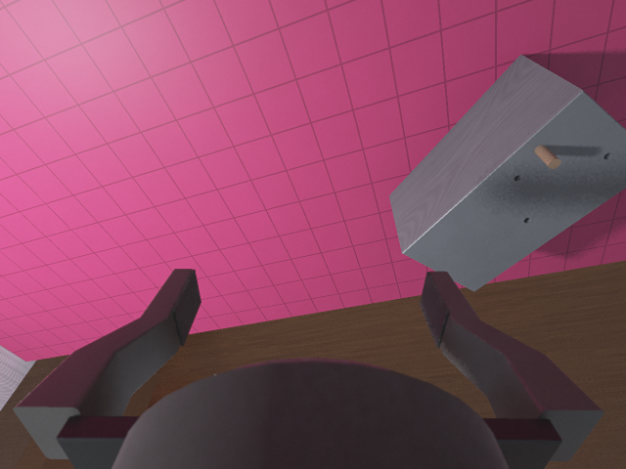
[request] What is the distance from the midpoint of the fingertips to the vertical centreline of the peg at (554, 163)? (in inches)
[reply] 5.0 in
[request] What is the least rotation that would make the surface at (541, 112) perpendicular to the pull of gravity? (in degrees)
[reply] 90 degrees
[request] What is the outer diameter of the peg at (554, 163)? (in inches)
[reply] 0.2 in
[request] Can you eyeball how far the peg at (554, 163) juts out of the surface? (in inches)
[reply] 0.7 in
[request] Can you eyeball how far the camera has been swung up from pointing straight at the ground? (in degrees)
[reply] 40 degrees
